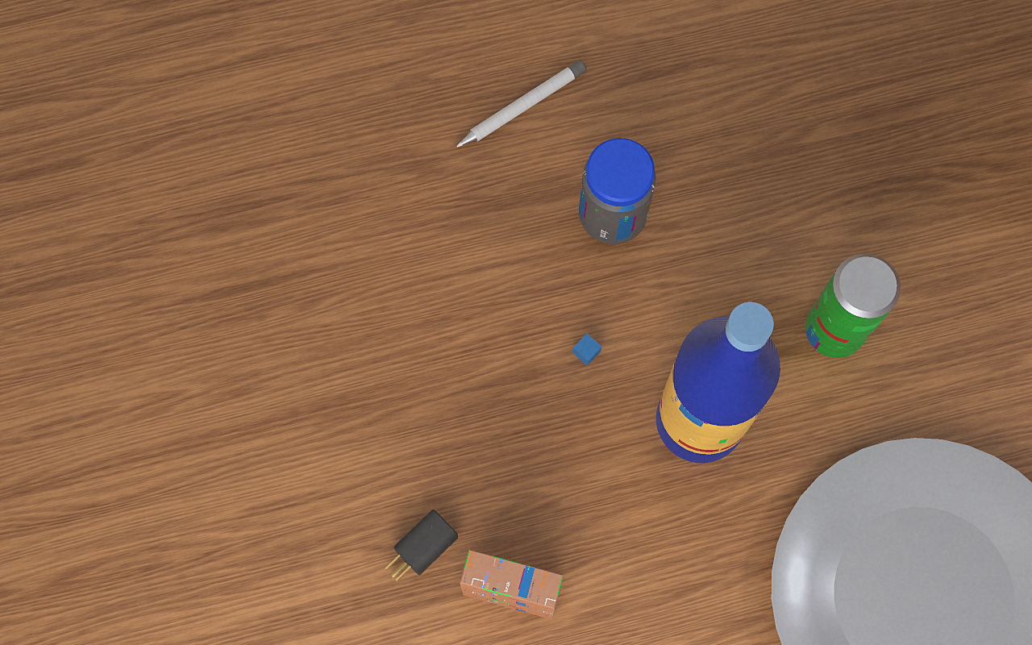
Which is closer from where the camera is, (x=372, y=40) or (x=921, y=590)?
(x=921, y=590)

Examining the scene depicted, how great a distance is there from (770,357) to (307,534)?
42.7 centimetres

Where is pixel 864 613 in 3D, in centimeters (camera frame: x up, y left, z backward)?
(-23.9, -28.6, -130.6)

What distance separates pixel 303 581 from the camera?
1.317 metres

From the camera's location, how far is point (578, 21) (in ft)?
4.773

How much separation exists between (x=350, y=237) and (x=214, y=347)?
0.497 ft

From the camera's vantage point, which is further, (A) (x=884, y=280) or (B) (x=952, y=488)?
(B) (x=952, y=488)

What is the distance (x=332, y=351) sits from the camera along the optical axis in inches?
53.95

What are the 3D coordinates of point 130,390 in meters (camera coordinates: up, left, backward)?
(-0.058, 0.329, -1.361)

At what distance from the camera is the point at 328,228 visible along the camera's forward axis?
1.401m

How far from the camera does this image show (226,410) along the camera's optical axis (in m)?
1.356

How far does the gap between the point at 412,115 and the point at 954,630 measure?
2.103 ft

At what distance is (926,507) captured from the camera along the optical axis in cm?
133.0

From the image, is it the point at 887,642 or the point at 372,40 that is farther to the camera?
the point at 372,40

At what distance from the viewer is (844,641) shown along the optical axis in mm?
1300

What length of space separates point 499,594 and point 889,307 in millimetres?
377

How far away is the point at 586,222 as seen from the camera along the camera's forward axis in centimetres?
137.4

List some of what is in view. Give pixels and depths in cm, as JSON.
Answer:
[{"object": "cube", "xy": [587, 349], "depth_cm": 135.3}, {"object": "jar", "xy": [617, 191], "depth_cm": 129.4}]
